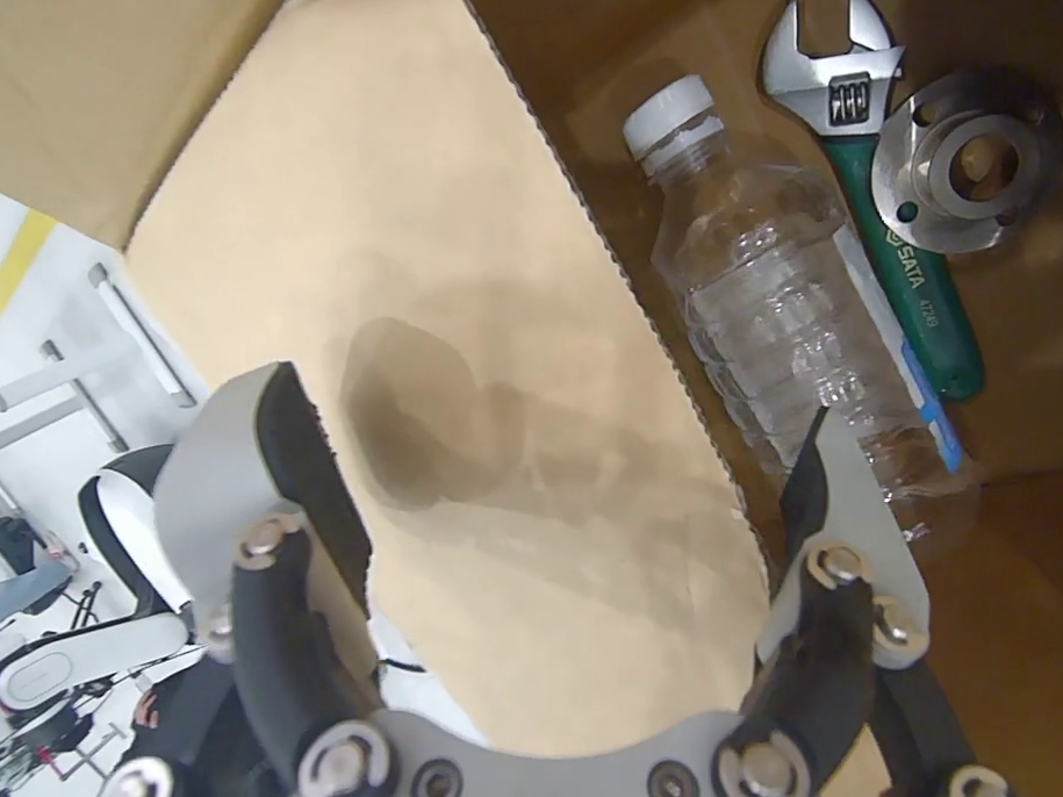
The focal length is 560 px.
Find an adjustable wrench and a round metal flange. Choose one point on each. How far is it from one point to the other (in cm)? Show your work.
Adjustable wrench: pixel (841, 94), depth ≈ 17.7 cm
Round metal flange: pixel (970, 158), depth ≈ 16.9 cm
Offset across the image ≈ 4.4 cm
Depth offset = 17.7 − 16.9 = 0.8 cm
Distance = √(offset across the image² + depth offset²) = √(4.4² + 0.8²) = 4.5 cm
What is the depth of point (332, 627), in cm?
8.3
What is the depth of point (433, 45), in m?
0.101
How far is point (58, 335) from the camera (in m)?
1.873
